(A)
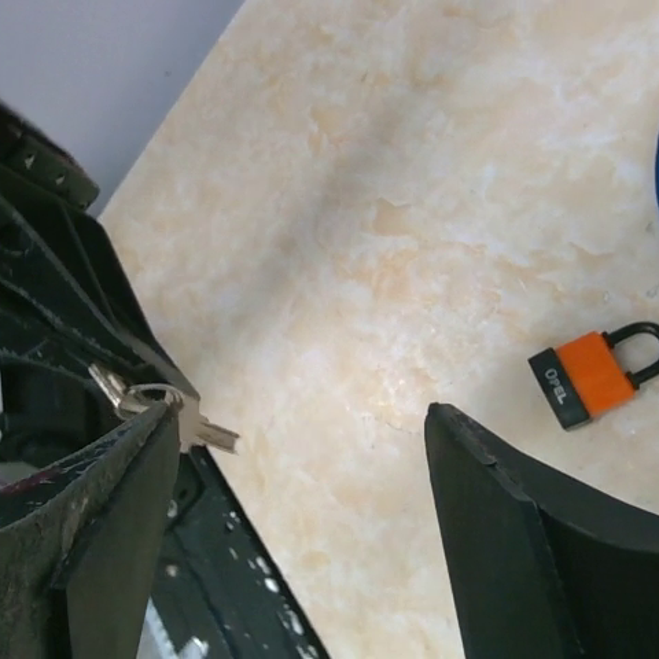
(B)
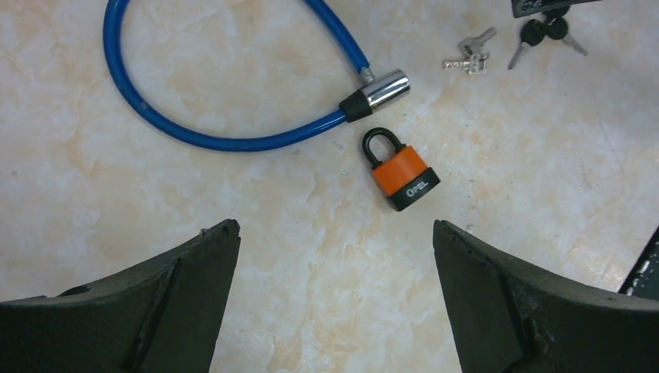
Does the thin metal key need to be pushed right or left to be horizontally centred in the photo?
Left.
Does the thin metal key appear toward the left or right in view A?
Left.
